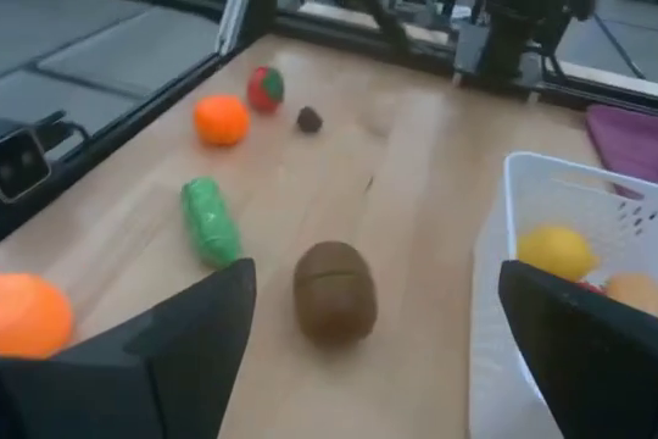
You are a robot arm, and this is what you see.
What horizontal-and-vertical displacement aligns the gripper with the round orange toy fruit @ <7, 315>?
Left: 17.1 cm and down: 5.7 cm

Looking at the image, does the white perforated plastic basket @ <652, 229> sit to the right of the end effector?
Yep

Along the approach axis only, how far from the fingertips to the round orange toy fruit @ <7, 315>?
6.7 cm

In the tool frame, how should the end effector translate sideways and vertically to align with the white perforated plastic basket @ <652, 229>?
Right: 22.5 cm and down: 5.5 cm

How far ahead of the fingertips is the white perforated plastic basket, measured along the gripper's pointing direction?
17.2 cm

